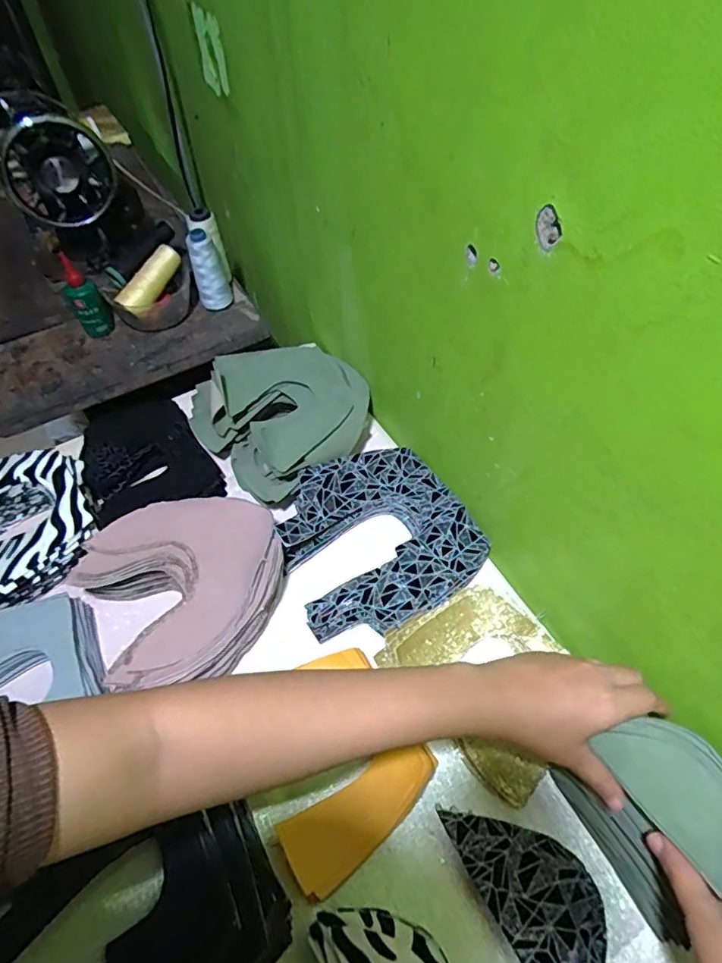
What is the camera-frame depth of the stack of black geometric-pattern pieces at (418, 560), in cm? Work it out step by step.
Opposite edges: (288, 571), (462, 503)
Physical span across the view ≈ 19.2 cm
Span in the image = √((462 − 288)² + (571 − 503)²) = 187 px
Focal length ≈ 540 px
Depth = focal length × physical span ÷ span in the image = 540 × 19.2 ÷ 187 = 55.4 cm
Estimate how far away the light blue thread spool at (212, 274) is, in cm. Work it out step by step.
Opposite edges: (197, 226), (219, 311)
Physical span across the view ≈ 12.8 cm
Span in the image = √((219 − 197)² + (311 − 226)²) = 88 px
Depth = focal length × physical span ÷ span in the image = 540 × 12.8 ÷ 88 = 78.5 cm
